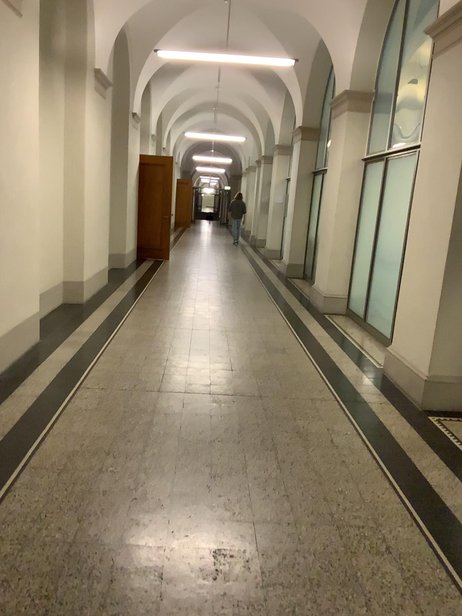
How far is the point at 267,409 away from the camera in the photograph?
3797mm

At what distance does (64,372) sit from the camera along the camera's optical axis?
4.17 metres

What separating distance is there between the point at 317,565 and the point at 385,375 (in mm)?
2844

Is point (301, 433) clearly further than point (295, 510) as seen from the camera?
Yes

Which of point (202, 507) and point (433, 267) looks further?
point (433, 267)

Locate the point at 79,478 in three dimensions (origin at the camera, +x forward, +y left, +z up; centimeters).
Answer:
(269, 80, -91)

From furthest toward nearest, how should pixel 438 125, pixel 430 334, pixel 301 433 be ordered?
pixel 438 125 → pixel 430 334 → pixel 301 433

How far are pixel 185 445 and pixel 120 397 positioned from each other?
86 centimetres

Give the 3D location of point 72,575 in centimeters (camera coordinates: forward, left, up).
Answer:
(203, 63, -106)

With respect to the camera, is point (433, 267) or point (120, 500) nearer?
point (120, 500)

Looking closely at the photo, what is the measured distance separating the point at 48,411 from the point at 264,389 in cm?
166

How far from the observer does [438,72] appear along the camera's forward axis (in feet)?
13.6

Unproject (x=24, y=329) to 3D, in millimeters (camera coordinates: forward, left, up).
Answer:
(4594, 1862, -210)

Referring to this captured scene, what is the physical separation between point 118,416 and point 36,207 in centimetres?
224

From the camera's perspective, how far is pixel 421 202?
434 centimetres

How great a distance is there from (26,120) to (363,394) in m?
3.49

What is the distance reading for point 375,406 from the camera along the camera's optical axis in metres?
4.00

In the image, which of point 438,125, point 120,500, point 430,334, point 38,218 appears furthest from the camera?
point 38,218

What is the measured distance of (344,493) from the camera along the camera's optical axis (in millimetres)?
2746

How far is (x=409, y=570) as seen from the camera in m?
2.19

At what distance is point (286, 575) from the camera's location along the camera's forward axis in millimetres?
2105

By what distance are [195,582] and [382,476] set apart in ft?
4.51

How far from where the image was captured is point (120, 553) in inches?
85.1
